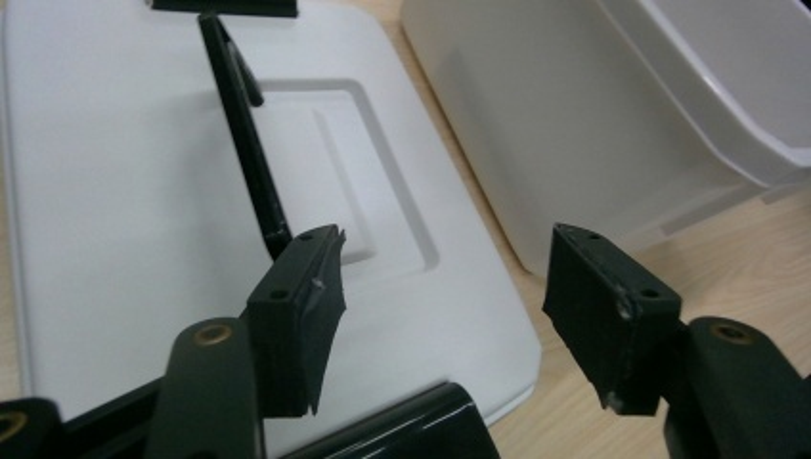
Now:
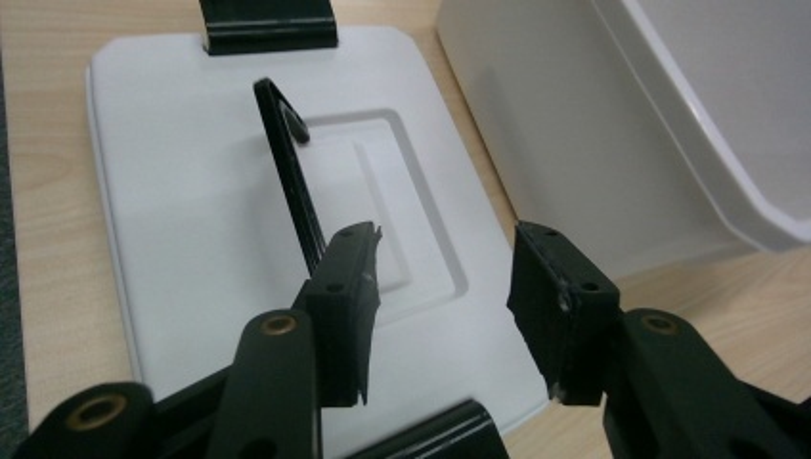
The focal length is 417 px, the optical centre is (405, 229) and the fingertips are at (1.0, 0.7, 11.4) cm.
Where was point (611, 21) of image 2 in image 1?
out of view
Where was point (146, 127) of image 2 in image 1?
[68, 72]
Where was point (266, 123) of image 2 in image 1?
[216, 70]
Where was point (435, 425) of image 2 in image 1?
[403, 410]
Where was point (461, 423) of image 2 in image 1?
[435, 407]
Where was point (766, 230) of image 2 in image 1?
[766, 161]
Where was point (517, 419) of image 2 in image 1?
[504, 403]
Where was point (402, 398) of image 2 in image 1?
[365, 380]
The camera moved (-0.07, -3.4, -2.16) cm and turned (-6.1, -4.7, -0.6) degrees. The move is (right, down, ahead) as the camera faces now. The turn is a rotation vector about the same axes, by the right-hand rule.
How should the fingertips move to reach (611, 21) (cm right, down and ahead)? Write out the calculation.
In image 1: out of view, so can't triangulate
Estimated depth ≈ 16.3 cm
Right of the camera = (x - centre x) × depth / focal length = (611 - 405) × 16.3 / 417 = 8.1 cm
Down from the camera = (y - centre y) × depth / focal length = (21 - 229) × 16.3 / 417 = -8.1 cm
Offset = (right, down, depth) - fingertips = (8.1, -8.1, 16.3) - (1.0, 0.7, 11.4) = (7.1, -8.8, 4.9) cm
Would the fingertips close on that exact spot? no
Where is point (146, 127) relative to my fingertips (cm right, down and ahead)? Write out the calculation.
In image 1: (68, 72)
Lens distortion: small
With the camera's turn undone = (68, 72) rotated by (6.1, 4.7, 0.6) degrees = (109, 27)
Disparity in y = 27 - 127 = -100 px
Pixels from centre = 27 - 229 = -202 px
Depth = (focal length × move down - pixels from centre × move ahead) / disparity = (417 × (-3.4) - (-202) × (-2.16)) / (-100) = (-1417.8 - 436.32) / (-100) = -1854.12 / (-100) = 18.5 cm
Right of the camera ≈ -11.6 cm
Down from the camera ≈ -4.6 cm
Offset = (right, down, depth) - fingertips = (-11.6, -4.6, 18.5) - (1.0, 0.7, 11.4) = (-12.6, -5.3, 7.1) cm
Would the fingertips close on that exact spot? no
